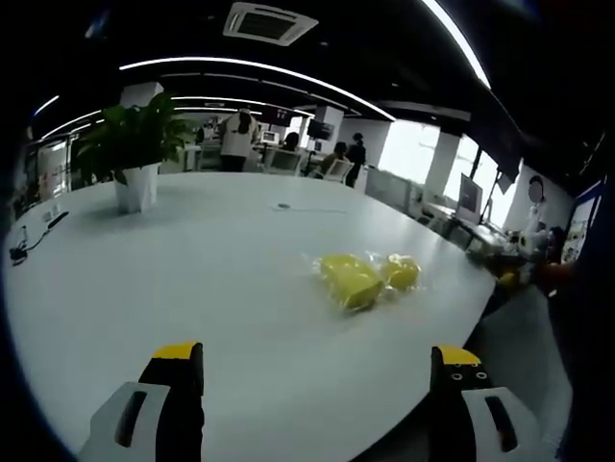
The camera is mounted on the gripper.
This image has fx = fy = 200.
[INFO] the yellow blocks at (369, 278) / the white tabletop at (221, 289) distance (inches): 8.7
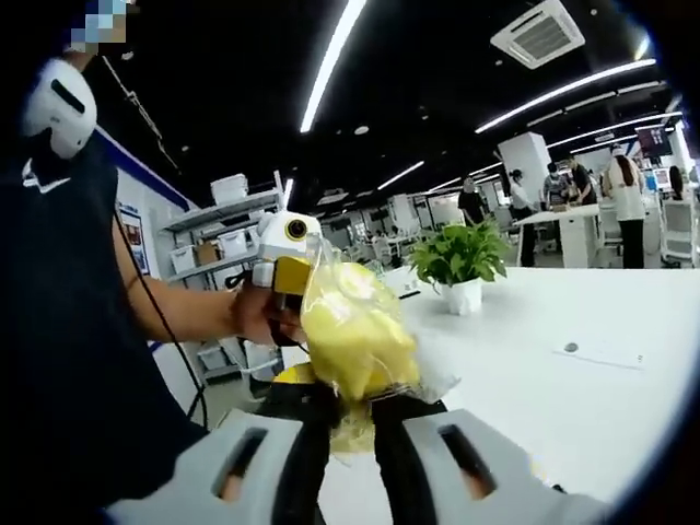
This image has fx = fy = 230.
[INFO] point (500, 403) / point (260, 209) distance (inches): 111.0
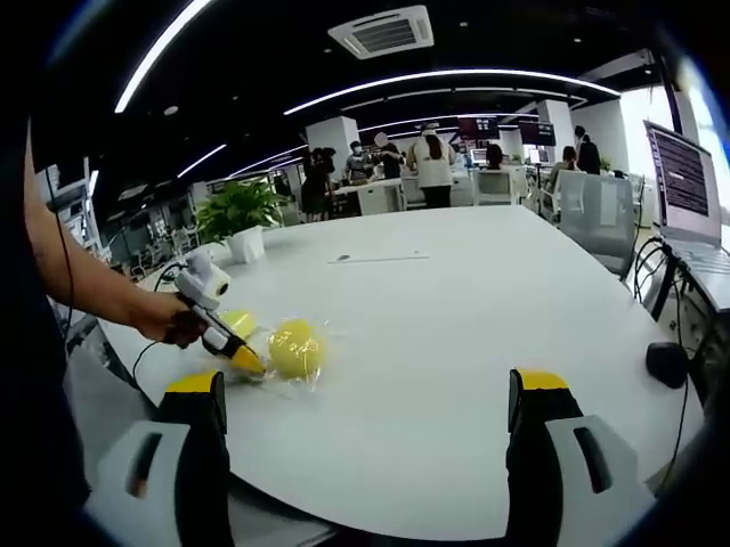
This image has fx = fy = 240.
[INFO] the round block at (295, 348) / the potted plant at (240, 212) distance (inches): 26.4
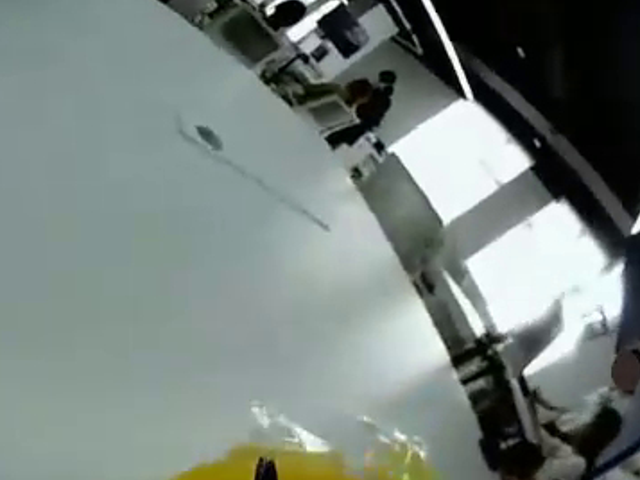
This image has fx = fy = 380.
[INFO] point (454, 334) / point (540, 149) distance (inches): 137.2
